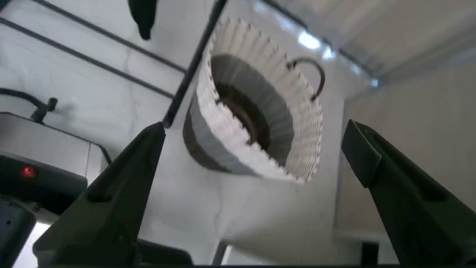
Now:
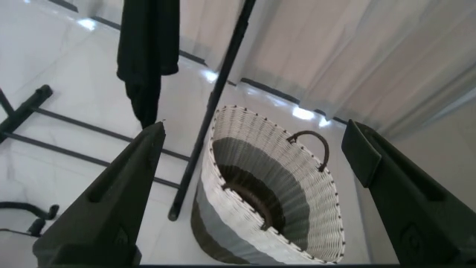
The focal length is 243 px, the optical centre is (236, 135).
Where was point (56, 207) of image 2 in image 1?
[55, 100]
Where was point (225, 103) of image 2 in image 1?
[229, 15]
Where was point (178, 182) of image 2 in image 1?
[174, 93]
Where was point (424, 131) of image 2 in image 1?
[424, 78]
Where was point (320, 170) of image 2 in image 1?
[312, 100]
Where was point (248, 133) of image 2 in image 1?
[248, 52]
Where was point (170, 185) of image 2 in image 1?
[165, 95]
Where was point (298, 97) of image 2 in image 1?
[308, 22]
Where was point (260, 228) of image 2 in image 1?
[246, 142]
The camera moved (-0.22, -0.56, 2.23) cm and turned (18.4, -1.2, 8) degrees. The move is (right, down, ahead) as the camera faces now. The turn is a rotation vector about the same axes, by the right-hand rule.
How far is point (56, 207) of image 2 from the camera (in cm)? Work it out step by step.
Same point in image 1: (55, 100)
Lens distortion: small
Corrected for the turn = (55, 100) rotated by (-18.4, 1.2, -8) degrees = (61, 204)
Parallax in x = 61 - 56 = 5 px, too small to triangulate
Estimated depth: about 81.9 cm
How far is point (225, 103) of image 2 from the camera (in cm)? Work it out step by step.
Same point in image 1: (229, 15)
Lens distortion: small
Corrected for the turn = (229, 15) rotated by (-18.4, 1.2, -8) degrees = (225, 103)
Parallax in x = 225 - 225 = 0 px, too small to triangulate
Estimated depth: about 140.3 cm
